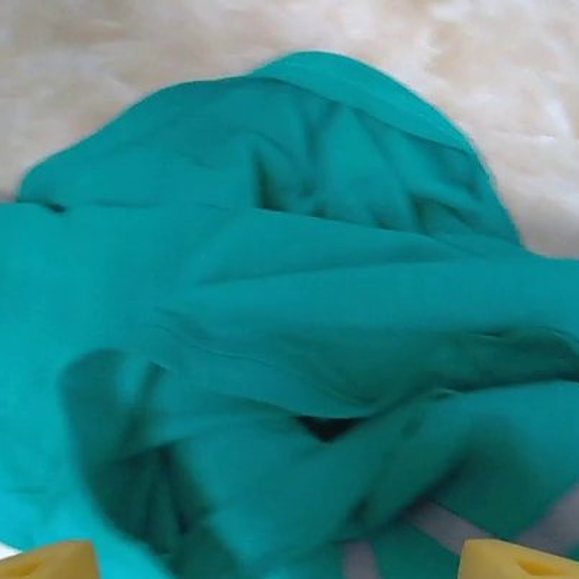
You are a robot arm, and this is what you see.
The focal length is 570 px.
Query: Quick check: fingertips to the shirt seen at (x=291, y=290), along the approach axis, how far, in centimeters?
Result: Approximately 13.2 cm.
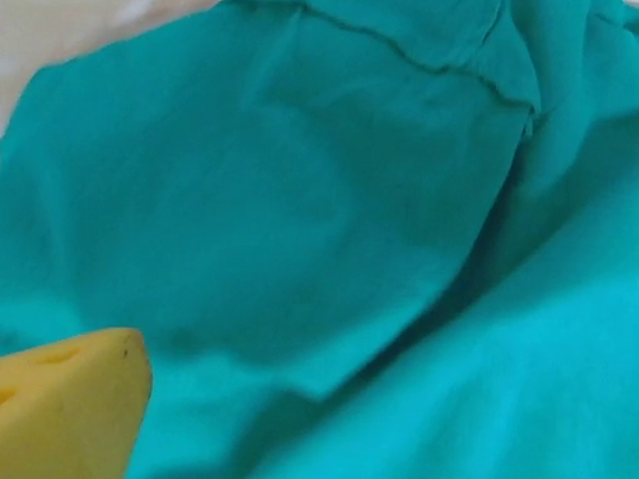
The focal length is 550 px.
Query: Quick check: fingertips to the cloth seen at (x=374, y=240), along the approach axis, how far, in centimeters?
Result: Approximately 5.7 cm.
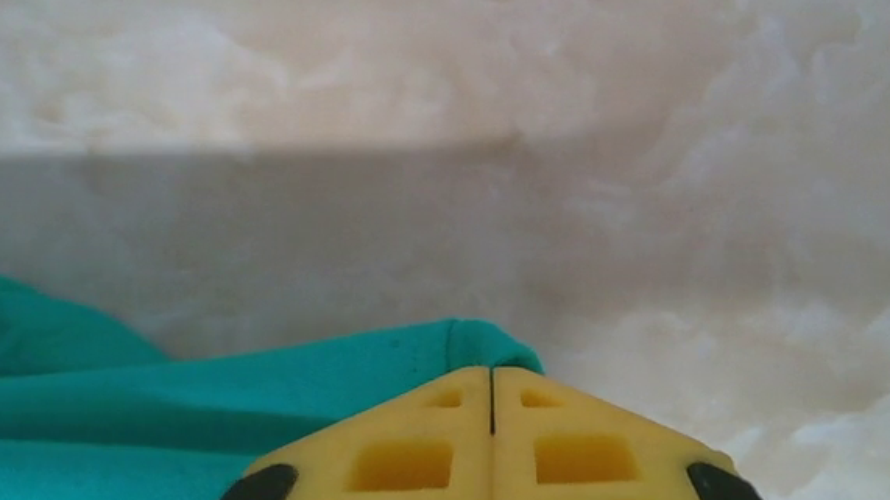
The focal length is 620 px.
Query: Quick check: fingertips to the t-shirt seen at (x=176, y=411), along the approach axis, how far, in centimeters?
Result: Approximately 4.5 cm.
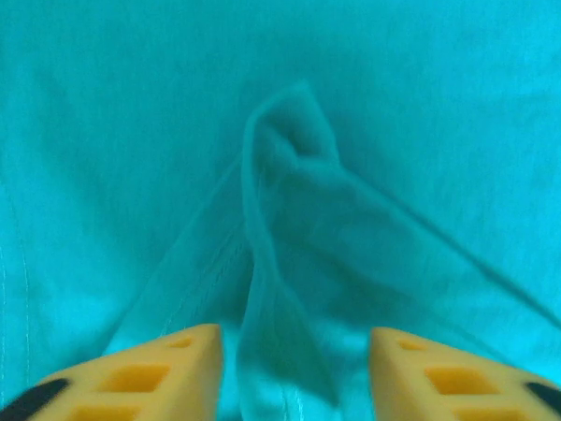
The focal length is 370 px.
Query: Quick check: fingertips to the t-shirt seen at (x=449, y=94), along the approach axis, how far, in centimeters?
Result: Approximately 3.9 cm.
